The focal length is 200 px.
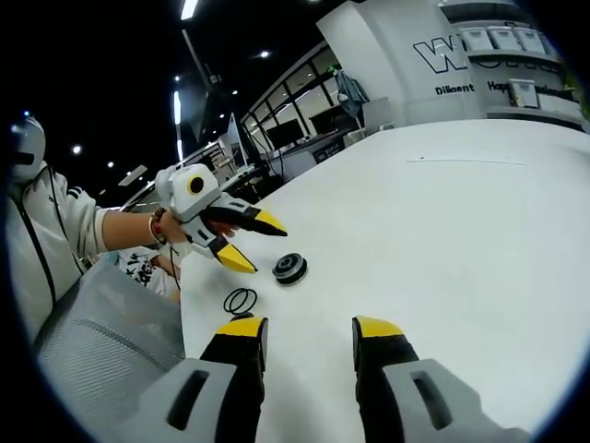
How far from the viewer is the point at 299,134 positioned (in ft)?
8.856

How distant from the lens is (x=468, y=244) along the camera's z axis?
5.82 inches

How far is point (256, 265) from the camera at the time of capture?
1.015ft

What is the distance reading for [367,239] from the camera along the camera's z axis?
9.50 inches

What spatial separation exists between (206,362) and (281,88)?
486.0 cm

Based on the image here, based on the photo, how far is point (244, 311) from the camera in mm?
222

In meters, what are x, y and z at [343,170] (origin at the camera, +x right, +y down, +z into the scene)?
(0.118, -0.170, 0.564)

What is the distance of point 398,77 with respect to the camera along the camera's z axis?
1.581 meters

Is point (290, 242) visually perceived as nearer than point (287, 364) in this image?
No

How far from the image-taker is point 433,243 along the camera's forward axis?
178 millimetres

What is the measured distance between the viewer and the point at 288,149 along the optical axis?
267.4 centimetres

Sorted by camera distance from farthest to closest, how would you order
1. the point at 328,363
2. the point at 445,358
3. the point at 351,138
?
the point at 351,138
the point at 328,363
the point at 445,358

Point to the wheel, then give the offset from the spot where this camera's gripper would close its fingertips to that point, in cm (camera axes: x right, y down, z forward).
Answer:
(289, 268), offset (-2.2, -1.3, 10.4)

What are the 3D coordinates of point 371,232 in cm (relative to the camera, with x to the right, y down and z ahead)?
(9.0, 0.7, 25.0)

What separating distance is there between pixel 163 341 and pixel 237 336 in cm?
25.3

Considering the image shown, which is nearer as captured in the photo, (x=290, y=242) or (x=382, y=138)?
(x=290, y=242)

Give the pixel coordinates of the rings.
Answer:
[241,300]

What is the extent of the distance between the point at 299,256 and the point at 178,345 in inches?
9.79

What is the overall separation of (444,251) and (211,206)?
30.4cm
